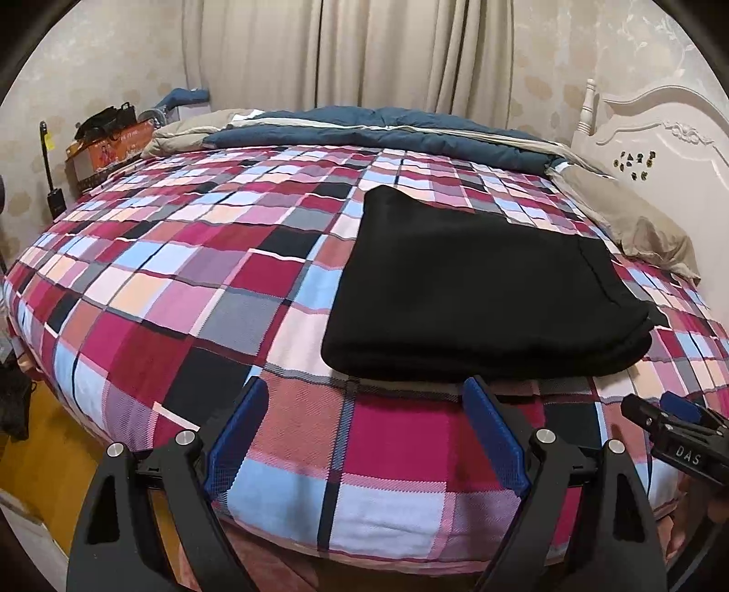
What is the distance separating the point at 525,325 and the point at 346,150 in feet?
2.440

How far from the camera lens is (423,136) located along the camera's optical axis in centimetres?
75.9

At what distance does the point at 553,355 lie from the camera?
0.148 m

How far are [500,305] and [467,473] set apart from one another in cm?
11.0

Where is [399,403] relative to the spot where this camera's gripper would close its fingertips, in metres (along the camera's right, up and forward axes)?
(0.022, -0.029, 0.039)

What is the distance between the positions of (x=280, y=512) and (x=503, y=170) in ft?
3.319

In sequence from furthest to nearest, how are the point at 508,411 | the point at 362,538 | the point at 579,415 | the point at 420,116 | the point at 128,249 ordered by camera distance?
the point at 420,116 > the point at 128,249 > the point at 579,415 > the point at 362,538 > the point at 508,411

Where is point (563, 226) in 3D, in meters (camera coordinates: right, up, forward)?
(0.419, 0.165, 0.464)

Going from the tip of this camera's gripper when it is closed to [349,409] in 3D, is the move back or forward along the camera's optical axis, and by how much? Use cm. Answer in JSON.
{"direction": "forward", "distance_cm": 3.4}

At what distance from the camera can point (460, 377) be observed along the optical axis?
0.163 metres

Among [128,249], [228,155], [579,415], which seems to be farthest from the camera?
[228,155]

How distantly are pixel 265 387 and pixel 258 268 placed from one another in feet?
0.581

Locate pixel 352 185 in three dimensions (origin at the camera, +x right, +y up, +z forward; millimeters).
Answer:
(-22, 212, 466)

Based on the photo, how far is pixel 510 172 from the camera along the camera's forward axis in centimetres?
76.5

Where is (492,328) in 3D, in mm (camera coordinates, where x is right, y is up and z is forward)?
(77, -15, 156)

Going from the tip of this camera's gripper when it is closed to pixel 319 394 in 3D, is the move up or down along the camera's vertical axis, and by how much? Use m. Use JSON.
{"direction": "down", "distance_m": 0.023}

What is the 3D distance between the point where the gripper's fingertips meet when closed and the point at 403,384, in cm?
5.8

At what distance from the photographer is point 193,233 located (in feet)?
1.011

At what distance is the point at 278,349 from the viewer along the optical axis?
19.1cm

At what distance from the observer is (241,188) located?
1.441ft

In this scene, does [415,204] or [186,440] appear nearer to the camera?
[186,440]

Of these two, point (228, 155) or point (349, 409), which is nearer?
point (349, 409)

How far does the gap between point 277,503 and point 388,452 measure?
7.2cm

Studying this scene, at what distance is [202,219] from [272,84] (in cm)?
154.8

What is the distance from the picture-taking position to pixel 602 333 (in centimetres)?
15.5

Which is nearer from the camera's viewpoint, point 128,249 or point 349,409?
point 349,409

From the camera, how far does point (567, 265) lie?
8.51 inches
